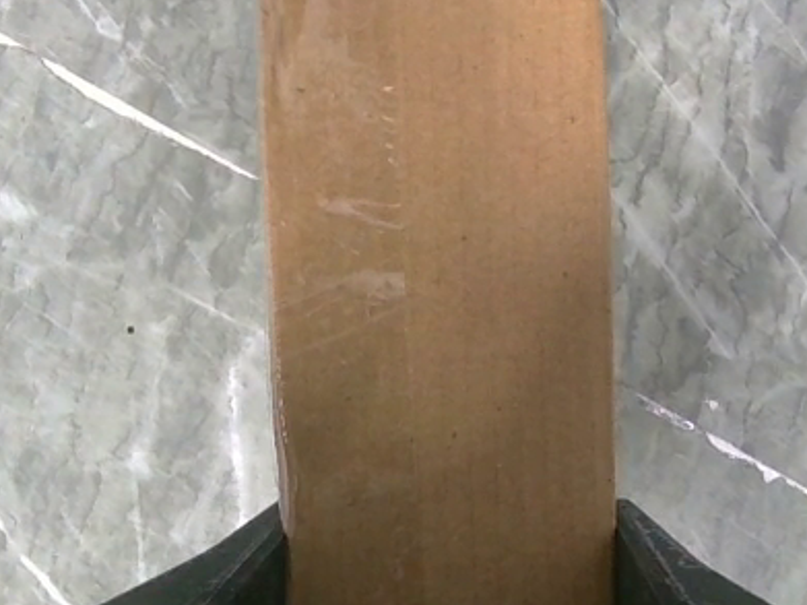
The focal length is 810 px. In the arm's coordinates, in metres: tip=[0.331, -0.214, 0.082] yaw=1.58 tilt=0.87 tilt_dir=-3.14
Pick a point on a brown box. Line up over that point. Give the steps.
Brown box: pixel (432, 60)
Where the gripper would land: (468, 514)
Error right in the picture ≈ -0.005 m
Error up in the picture ≈ 0.070 m
Picture right, in the arm's axes = (cos(yaw), sin(yaw)) = (cos(1.58), sin(1.58)) = (-0.009, 1.000)
Picture up, in the arm's axes = (-sin(yaw), cos(yaw)) = (-1.000, -0.009)
Move = error right × picture right + error up × picture up = -0.005 × (-0.009, 1.000) + 0.070 × (-1.000, -0.009) = (-0.070, -0.006) m
Target = tip + move = (0.331, -0.214) + (-0.070, -0.006) = (0.261, -0.220) m
Length of the move = √((-0.070)² + (-0.006)²) = 0.070 m
Already lined up (within 0.02 m)? 0.070 ≥ 0.02, so no
